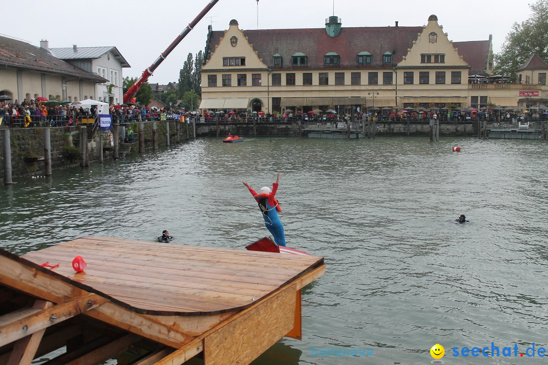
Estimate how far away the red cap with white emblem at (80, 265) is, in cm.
859.4
